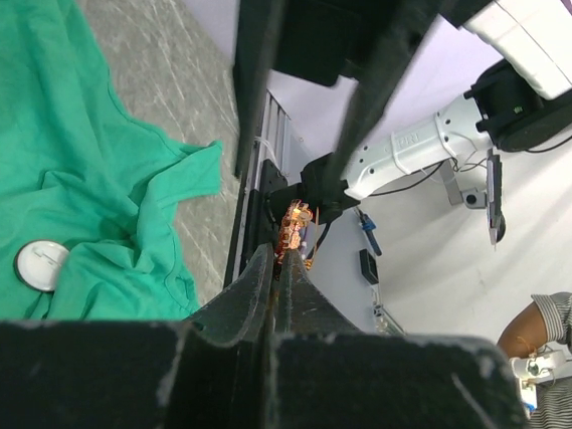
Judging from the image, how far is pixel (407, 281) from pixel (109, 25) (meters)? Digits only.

1.347

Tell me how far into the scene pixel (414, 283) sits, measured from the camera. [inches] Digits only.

59.9

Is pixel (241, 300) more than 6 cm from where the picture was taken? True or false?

true

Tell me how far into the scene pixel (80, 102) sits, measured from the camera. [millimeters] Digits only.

351

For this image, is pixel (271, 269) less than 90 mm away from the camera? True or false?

false

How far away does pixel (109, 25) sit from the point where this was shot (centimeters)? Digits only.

45.6

